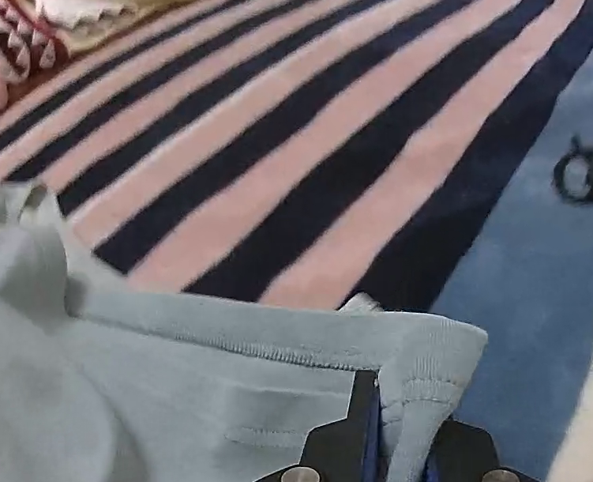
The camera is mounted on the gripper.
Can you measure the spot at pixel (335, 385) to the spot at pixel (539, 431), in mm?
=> 73
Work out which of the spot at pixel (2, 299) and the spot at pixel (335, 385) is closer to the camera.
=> spot at pixel (335, 385)
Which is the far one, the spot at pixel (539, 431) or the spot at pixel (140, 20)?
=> spot at pixel (140, 20)
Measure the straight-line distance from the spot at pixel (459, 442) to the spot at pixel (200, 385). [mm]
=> 95
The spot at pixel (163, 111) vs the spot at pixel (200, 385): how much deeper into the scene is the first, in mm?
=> 177
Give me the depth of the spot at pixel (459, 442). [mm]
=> 88
